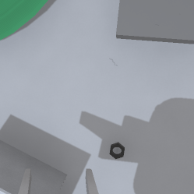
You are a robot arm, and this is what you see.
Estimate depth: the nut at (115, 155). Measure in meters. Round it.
0.21 m, roughly.
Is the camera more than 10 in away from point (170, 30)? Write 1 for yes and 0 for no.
0
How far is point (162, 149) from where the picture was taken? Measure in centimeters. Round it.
21 cm.
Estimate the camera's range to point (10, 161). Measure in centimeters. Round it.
I'd estimate 19 cm.
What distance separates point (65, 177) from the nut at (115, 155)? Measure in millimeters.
roughly 39 mm
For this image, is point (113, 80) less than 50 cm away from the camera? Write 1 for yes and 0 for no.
1
